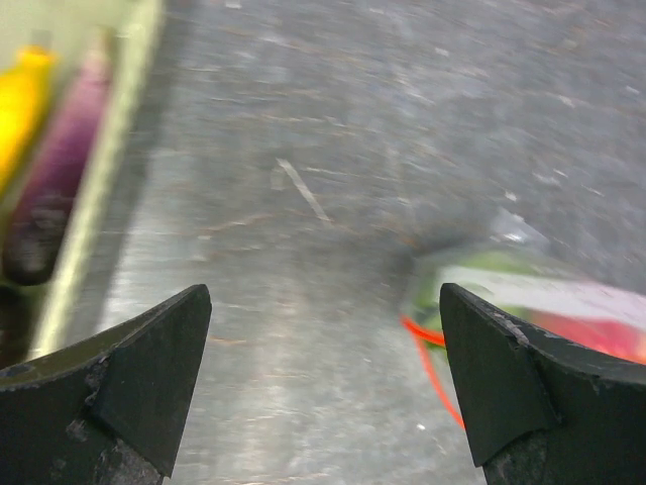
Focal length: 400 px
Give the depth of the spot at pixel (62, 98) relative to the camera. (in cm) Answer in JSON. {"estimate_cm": 25.8}
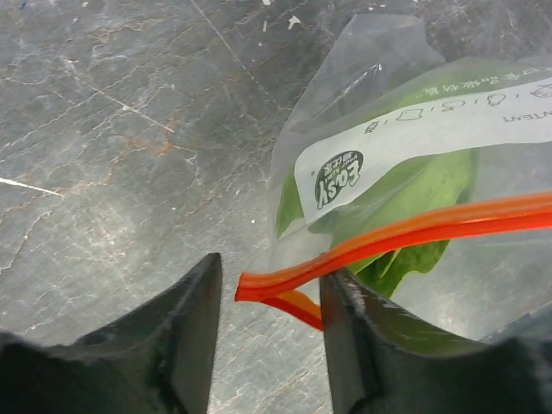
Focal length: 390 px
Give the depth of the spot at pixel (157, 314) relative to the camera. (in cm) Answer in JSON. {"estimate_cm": 8.8}
